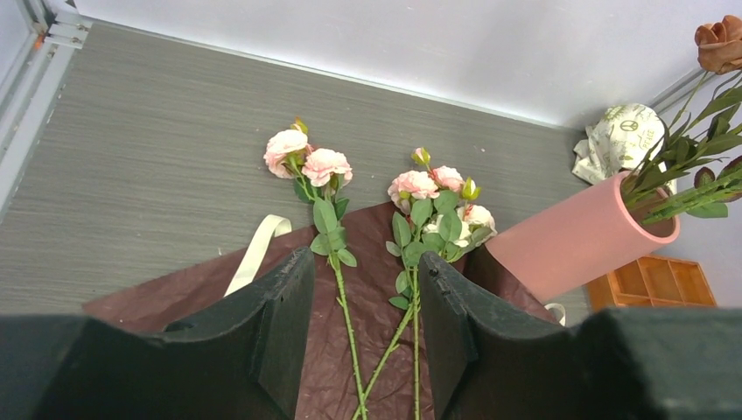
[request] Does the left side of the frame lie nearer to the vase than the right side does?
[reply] no
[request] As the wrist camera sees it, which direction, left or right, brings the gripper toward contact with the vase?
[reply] right
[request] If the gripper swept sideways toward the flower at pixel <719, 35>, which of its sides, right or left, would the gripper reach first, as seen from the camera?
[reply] left
